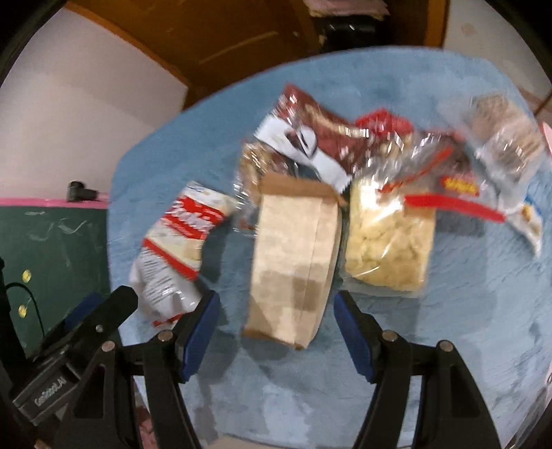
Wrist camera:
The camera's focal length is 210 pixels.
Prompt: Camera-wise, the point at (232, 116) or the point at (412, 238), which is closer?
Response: the point at (412, 238)

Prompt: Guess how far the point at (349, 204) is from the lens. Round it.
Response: 14 cm

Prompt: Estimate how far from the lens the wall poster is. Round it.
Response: not in frame

